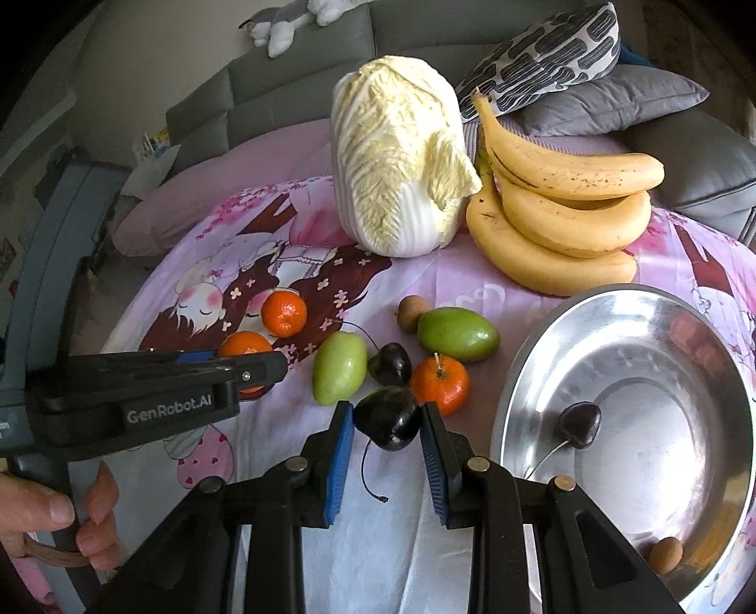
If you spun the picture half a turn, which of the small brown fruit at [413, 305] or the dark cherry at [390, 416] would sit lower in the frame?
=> The small brown fruit.
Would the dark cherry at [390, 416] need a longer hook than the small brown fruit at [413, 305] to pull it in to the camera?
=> No.
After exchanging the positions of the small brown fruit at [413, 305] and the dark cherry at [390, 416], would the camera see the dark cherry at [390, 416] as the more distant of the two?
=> Yes.
